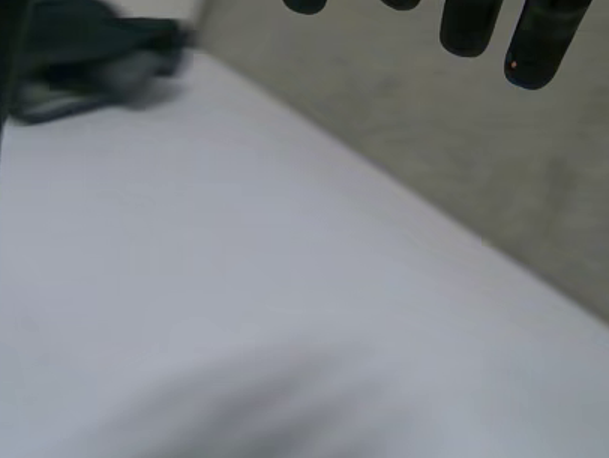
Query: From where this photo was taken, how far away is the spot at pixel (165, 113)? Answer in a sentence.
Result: The camera is separated from the spot at pixel (165, 113) by 0.595 metres.
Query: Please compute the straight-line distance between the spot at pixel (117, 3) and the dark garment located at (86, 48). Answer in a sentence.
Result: The 3D distance between the spot at pixel (117, 3) and the dark garment located at (86, 48) comes to 0.353 metres.
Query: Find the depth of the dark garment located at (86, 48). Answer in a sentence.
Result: The camera's distance to the dark garment located at (86, 48) comes out to 0.504 metres.
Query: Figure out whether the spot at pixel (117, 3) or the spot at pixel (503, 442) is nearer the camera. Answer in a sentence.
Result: Checking the spot at pixel (503, 442) against the spot at pixel (117, 3), the one with less depth is the spot at pixel (503, 442).
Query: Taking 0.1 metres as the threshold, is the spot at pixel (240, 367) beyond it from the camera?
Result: yes
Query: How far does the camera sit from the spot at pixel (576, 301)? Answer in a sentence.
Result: From where the picture was taken, the spot at pixel (576, 301) is about 0.654 metres away.
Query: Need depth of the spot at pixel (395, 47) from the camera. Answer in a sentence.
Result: The photo places the spot at pixel (395, 47) at a depth of 0.751 metres.
